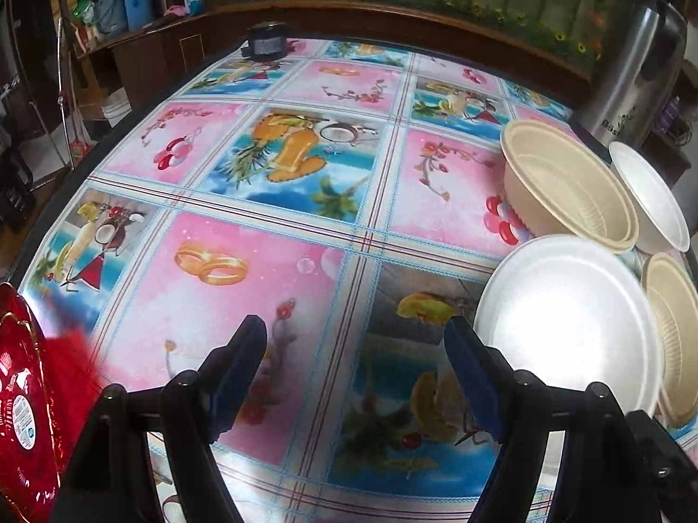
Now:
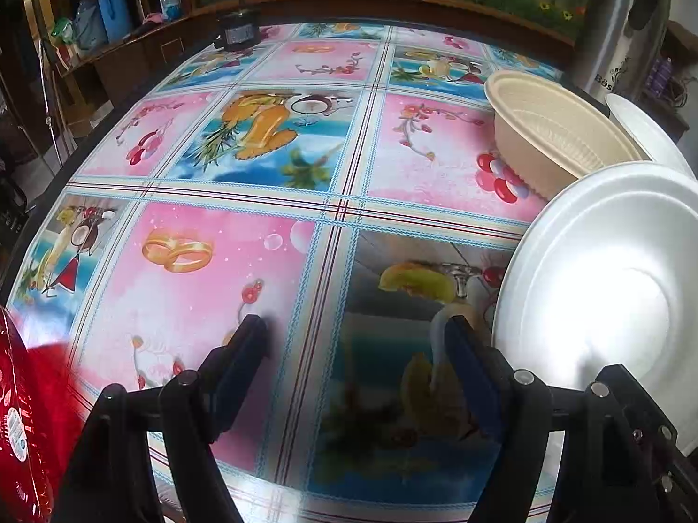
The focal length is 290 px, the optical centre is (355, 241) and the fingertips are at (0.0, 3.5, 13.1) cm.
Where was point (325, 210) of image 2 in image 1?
[353, 241]
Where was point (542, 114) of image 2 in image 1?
[549, 160]
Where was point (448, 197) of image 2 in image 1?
[458, 236]
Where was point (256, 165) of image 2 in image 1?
[288, 189]
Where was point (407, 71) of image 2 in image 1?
[428, 105]
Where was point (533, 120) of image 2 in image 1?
[540, 166]
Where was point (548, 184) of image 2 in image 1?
[546, 230]
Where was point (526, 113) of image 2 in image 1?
[534, 158]
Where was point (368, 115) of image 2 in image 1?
[391, 150]
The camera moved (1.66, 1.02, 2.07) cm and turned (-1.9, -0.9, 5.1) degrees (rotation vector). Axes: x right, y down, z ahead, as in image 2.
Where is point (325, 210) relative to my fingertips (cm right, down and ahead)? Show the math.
Match in image 1: (353, 241)
Lens distortion: small
With the camera's turn undone = (353, 241) rotated by (1.9, 0.9, -5.1) degrees = (357, 231)
Shift in x = 357 − 325 = 32 px
Pixels from centre = 357 − 355 = 2 px
Depth = (focal length × move right − pixels from centre × move ahead) ÷ shift = (290 × 1.66 − 2 × 2.07) ÷ 32 = (481.4 − 4.14) ÷ 32 = 477.26 ÷ 32 = 14.9 cm
Right of the camera = (x − centre x) × depth ÷ focal length = (325 − 355) × 14.9 ÷ 290 = -1.5 cm
Down from the camera = (y − centre y) × depth ÷ focal length = (210 − 241) × 14.9 ÷ 290 = -1.6 cm
From the fingertips = (right, down, depth) − fingertips = (-1.5, -1.6, 14.9) − (0.0, 3.5, 13.1) = (-1.5, -5.1, 1.8) cm
Would closing now pinch that exact spot? no
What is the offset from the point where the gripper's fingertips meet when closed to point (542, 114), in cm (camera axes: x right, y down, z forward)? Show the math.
Match in image 1: (549, 160)
Lens distortion: too large to triangulate
Depth ≈ 19.4 cm
Right of the camera ≈ 16.1 cm
Down from the camera ≈ -11.0 cm
From the fingertips = (right, down, depth) − fingertips = (16.1, -11.0, 19.4) − (0.0, 3.5, 13.1) = (16.1, -14.5, 6.3) cm
Would closing now pinch that exact spot? no
